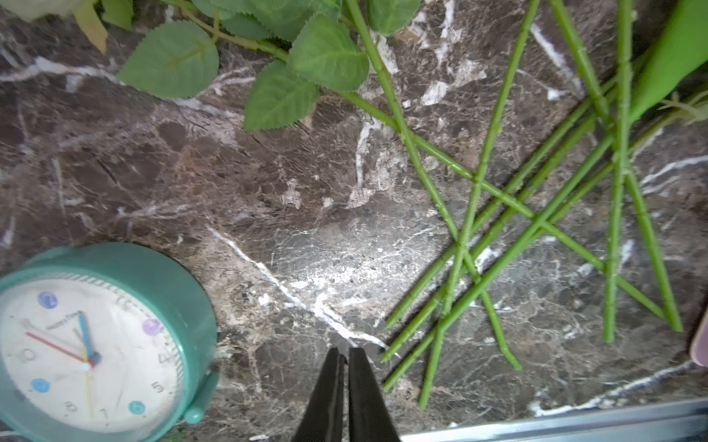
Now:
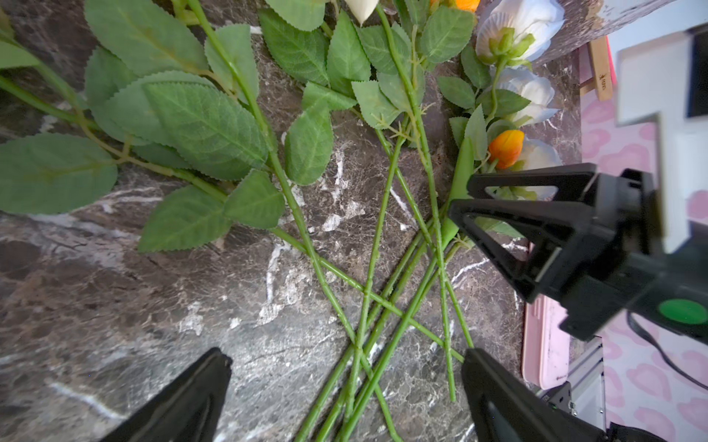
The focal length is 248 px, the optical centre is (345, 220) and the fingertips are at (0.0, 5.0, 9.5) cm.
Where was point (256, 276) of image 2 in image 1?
[344, 157]
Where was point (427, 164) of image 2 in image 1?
out of view
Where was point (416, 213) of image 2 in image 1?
[583, 68]
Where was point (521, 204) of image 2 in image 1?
out of view
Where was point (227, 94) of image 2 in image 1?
out of view
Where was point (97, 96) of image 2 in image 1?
out of view
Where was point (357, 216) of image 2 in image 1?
[473, 82]
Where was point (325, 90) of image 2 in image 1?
out of view
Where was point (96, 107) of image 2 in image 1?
out of view
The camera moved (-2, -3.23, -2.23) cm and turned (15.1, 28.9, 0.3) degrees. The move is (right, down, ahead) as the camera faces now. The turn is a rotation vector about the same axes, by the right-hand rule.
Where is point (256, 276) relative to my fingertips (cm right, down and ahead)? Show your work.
Match in image 1: (344, 157)
Lens distortion: small, but non-square pixels can throw off triangulation
Estimated depth ≈ 17.0 cm
Right of the camera ≈ -6.1 cm
Down from the camera ≈ 3.6 cm
Offset = (right, down, depth) − fingertips = (-6.1, 3.6, 17.0) − (0.0, 5.0, 9.5) = (-6.1, -1.4, 7.5) cm
Between the fingers? no
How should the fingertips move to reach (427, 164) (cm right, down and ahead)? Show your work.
Match in image 1: out of view, so can't triangulate
Estimated depth ≈ 21.3 cm
Right of the camera ≈ 7.0 cm
Down from the camera ≈ -4.6 cm
Offset = (right, down, depth) − fingertips = (7.0, -4.6, 21.3) − (0.0, 5.0, 9.5) = (7.0, -9.6, 11.8) cm
Between the fingers? no
